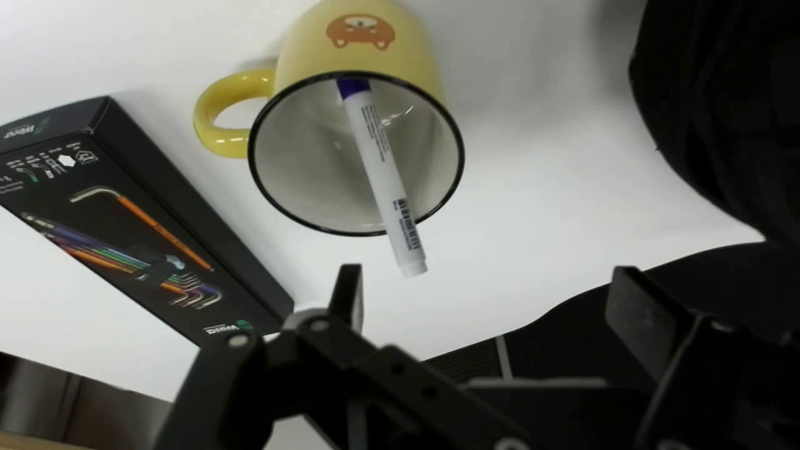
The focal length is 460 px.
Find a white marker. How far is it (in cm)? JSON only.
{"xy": [382, 165], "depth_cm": 22.8}
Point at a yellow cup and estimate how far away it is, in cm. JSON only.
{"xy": [306, 57], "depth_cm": 19.1}
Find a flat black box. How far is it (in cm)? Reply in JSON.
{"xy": [138, 213], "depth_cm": 29.9}
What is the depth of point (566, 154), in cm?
32.4
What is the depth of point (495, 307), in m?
0.480
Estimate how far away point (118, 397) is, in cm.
149.8
